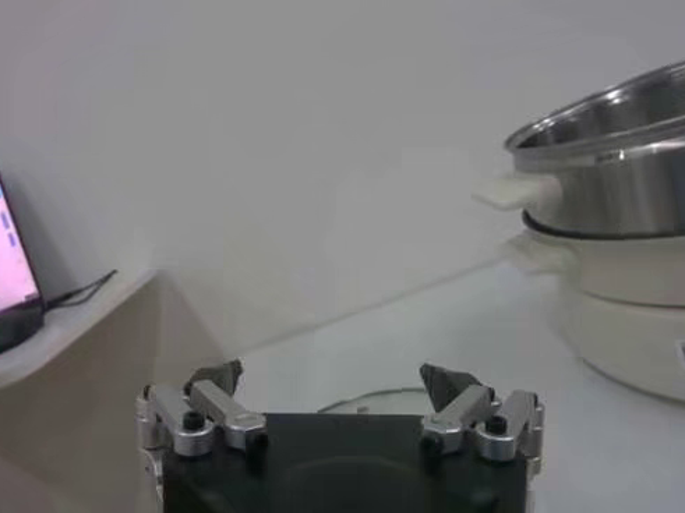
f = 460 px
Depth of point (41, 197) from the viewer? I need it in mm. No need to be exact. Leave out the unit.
724

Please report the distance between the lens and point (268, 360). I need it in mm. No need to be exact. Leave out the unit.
735

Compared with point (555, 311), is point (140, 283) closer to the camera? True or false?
False.

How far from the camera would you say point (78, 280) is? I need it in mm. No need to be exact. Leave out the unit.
770

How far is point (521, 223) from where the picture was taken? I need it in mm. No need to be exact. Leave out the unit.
744

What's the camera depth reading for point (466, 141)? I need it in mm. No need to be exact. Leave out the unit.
706

